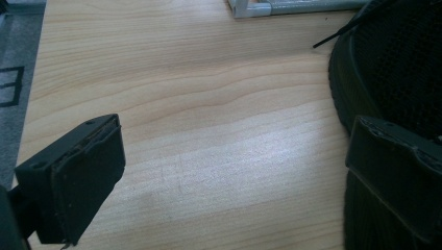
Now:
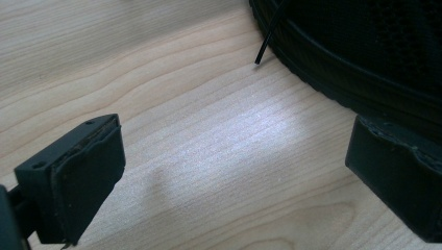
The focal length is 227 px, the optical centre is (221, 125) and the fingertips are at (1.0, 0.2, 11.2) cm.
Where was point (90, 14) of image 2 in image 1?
[208, 27]
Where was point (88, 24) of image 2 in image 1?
[206, 34]
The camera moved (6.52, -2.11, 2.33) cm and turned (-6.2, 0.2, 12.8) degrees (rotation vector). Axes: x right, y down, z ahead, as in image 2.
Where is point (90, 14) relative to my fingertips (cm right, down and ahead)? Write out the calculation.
In image 1: (208, 27)
Lens distortion: small
Without the rotation = (208, 27) rotated by (6.2, -0.2, -12.8) degrees = (181, 2)
Disparity in x = 181 - 90 = 91 px
Pixels from centre = 181 - 221 = -40 px
Depth = (focal length × move right - pixels from centre × move ahead) / disparity = (227 × 6.52 - (-40) × 2.33) / 91 = (1480.04 - (-93.2)) / 91 = 1573.24 / 91 = 17.3 cm
Right of the camera ≈ -10.1 cm
Down from the camera ≈ -8.6 cm
Offset = (right, down, depth) - fingertips = (-10.1, -8.6, 17.3) - (1.0, 0.2, 11.2) = (-11.1, -8.8, 6.1) cm
Would closing now pinch that exact spot? no
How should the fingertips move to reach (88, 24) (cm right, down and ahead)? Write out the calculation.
In image 1: (206, 34)
Lens distortion: small
Without the rotation = (206, 34) rotated by (6.2, -0.2, -12.8) degrees = (181, 10)
Disparity in x = 181 - 88 = 93 px
Pixels from centre = 181 - 221 = -40 px
Depth = (focal length × move right - pixels from centre × move ahead) / disparity = (227 × 6.52 - (-40) × 2.33) / 93 = (1480.04 - (-93.2)) / 93 = 1573.24 / 93 = 16.9 cm
Right of the camera = (x - centre x) × depth / focal length = (88 - 221) × 16.9 / 227 = -9.9 cm
Down from the camera = (y - centre y) × depth / focal length = (24 - 125) × 16.9 / 227 = -7.5 cm
Offset = (right, down, depth) - fingertips = (-9.9, -7.5, 16.9) - (1.0, 0.2, 11.2) = (-10.9, -7.7, 5.7) cm
Would closing now pinch that exact spot? no
